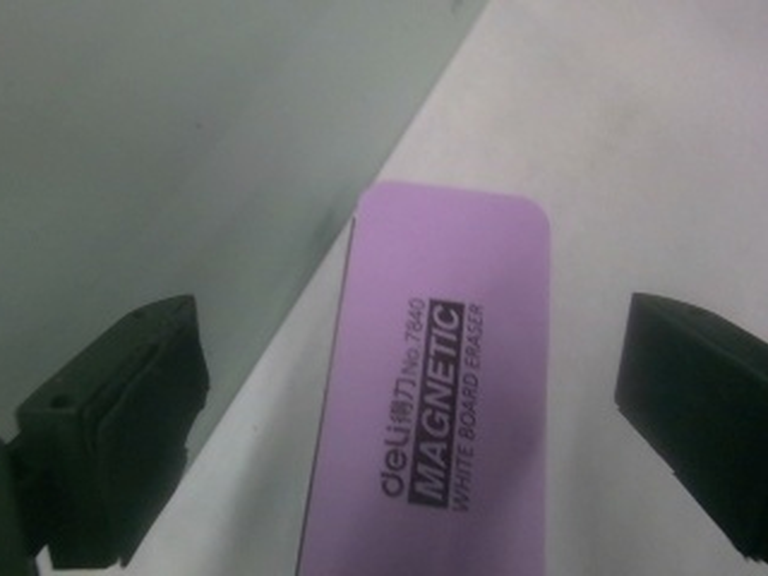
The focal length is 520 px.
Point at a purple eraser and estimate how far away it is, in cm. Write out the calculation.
Position in the image: (426, 507)
Opposite edges: (328, 378), (544, 382)
Apparent size = sqrt((544 - 328)**2 + (382 - 378)**2) = 216 px
Actual size ~ 5.0 cm
Depth = focal length * actual size / apparent size = 520 * 5.0 / 216 = 12.0 cm
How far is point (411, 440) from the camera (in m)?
0.117
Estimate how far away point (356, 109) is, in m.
0.151
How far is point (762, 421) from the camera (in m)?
0.066
